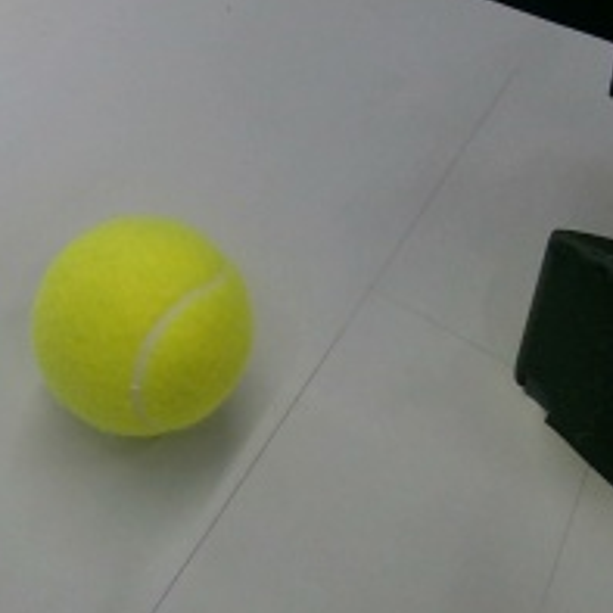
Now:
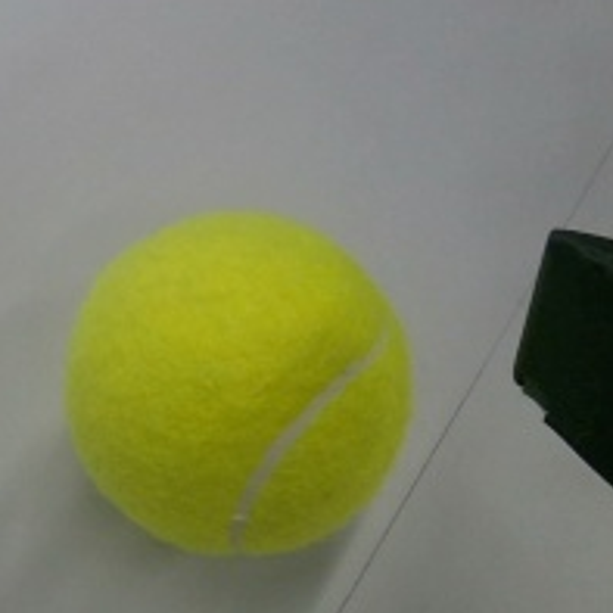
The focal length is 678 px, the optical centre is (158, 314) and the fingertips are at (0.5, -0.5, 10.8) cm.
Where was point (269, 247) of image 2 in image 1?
[145, 229]
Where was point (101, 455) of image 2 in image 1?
[51, 364]
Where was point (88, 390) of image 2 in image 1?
[43, 323]
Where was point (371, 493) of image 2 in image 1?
[226, 377]
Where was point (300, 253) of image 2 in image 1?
[165, 231]
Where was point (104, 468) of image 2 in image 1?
[54, 373]
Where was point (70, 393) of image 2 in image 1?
[34, 334]
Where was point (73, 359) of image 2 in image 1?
[34, 310]
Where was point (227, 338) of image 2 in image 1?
[118, 275]
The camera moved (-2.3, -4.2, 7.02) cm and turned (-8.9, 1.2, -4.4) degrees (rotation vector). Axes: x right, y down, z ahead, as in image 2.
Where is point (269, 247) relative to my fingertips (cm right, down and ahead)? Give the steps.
Match in image 1: (145, 229)
Lens distortion: small
Without the rotation = (145, 229) rotated by (8.9, -1.2, 4.4) degrees = (141, 118)
Shift in y = 118 - 247 = -129 px
Pixels from centre = 118 - 314 = -196 px
Depth = (focal length * move down - pixels from centre * move ahead) / shift = (678 * (-4.2) - (-196) * 7.02) / (-129) = (-2847.6 - (-1375.92)) / (-129) = -1471.68 / (-129) = 11.4 cm
Right of the camera = (x - centre x) * depth / focal length = (269 - 158) * 11.4 / 678 = 1.9 cm
Down from the camera = (y - centre y) * depth / focal length = (247 - 314) * 11.4 / 678 = -1.1 cm
From the fingertips = (right, down, depth) - fingertips = (1.9, -1.1, 11.4) - (0.5, -0.5, 10.8) = (1.4, -0.6, 0.6) cm
Between the fingers? maybe
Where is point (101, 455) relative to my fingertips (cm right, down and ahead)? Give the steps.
Match in image 1: (51, 364)
Lens distortion: small
Without the rotation = (51, 364) rotated by (8.9, -1.2, 4.4) degrees = (37, 250)
Shift in y = 250 - 455 = -205 px
Pixels from centre = 250 - 314 = -64 px
Depth = (focal length * move down - pixels from centre * move ahead) / shift = (678 * (-4.2) - (-64) * 7.02) / (-205) = (-2847.6 - (-449.28)) / (-205) = -2398.32 / (-205) = 11.7 cm
Right of the camera = (x - centre x) * depth / focal length = (101 - 158) * 11.7 / 678 = -1.0 cm
Down from the camera = (y - centre y) * depth / focal length = (455 - 314) * 11.7 / 678 = 2.4 cm
From the fingertips = (right, down, depth) - fingertips = (-1.0, 2.4, 11.7) - (0.5, -0.5, 10.8) = (-1.5, 2.9, 0.9) cm
Between the fingers? no
